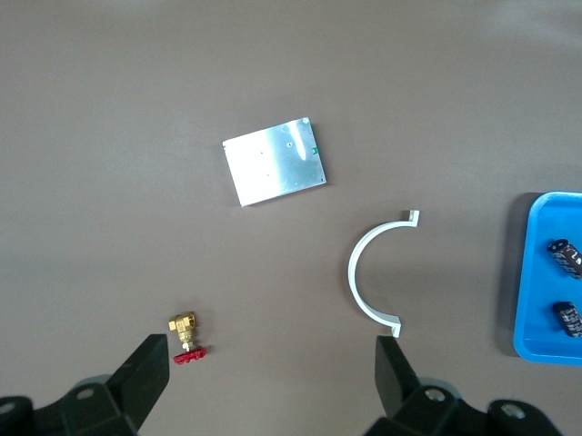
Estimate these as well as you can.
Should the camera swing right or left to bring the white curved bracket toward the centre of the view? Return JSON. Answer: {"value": "right"}
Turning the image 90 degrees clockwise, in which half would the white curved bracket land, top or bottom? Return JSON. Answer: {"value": "bottom"}
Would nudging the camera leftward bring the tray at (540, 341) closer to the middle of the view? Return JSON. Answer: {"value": "no"}
